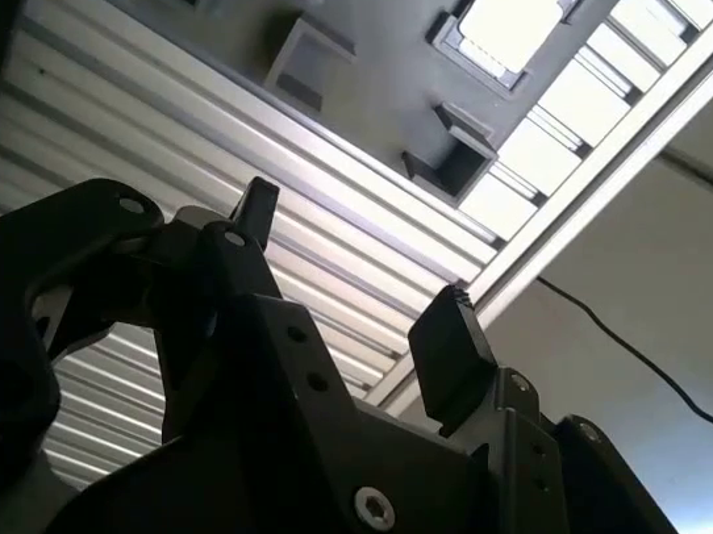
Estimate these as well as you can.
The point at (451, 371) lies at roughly 0.13 meters from the camera.
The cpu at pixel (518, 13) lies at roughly 0.27 meters from the camera.
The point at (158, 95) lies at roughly 0.30 meters from the camera.
